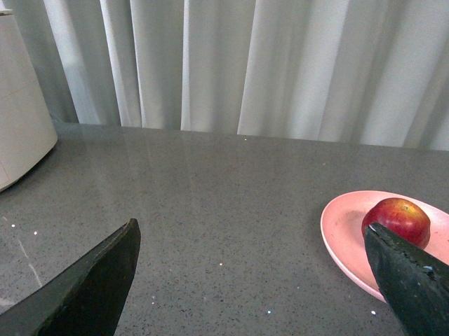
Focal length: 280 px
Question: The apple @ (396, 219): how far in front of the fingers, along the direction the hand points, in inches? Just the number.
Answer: 8.2

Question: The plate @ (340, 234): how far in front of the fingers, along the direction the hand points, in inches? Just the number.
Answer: 9.6

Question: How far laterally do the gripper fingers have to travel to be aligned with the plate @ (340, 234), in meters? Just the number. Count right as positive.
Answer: 0.171

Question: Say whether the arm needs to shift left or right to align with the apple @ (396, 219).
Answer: right

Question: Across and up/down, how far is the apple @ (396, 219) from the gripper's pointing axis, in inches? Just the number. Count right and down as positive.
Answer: 8.7, 6.6

